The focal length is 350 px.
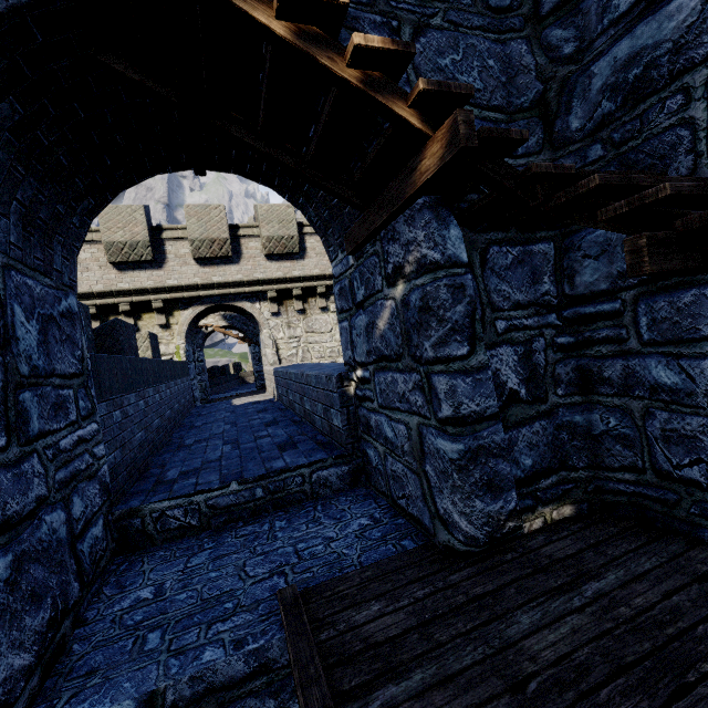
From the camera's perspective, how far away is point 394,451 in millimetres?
3555

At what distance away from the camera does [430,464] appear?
9.50 feet

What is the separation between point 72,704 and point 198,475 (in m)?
2.61

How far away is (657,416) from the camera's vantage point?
8.97ft

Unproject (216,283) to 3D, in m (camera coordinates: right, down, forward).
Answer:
(-5.04, -2.57, 12.96)

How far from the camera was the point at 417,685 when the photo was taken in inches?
72.6

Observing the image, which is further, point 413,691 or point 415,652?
point 415,652

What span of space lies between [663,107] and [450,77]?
152cm

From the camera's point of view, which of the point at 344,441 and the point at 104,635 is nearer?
the point at 104,635

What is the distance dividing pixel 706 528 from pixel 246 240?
13.8 meters

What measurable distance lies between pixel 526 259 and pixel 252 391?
2006 cm

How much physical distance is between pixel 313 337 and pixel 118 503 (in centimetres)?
1099

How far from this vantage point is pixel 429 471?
9.62 feet

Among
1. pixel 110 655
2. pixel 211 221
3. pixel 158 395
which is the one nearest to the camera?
pixel 110 655

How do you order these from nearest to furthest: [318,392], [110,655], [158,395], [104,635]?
[110,655], [104,635], [318,392], [158,395]

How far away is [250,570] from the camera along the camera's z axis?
311 centimetres

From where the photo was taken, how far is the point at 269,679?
7.55 feet

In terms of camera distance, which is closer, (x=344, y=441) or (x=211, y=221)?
(x=344, y=441)

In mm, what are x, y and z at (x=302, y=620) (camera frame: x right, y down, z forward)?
(-344, 1778, 2365)

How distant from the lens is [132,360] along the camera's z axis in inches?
217

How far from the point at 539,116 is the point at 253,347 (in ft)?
65.1

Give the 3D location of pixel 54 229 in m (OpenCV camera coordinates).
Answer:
(-2.69, -1.12, 3.18)

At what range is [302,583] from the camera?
2.83m
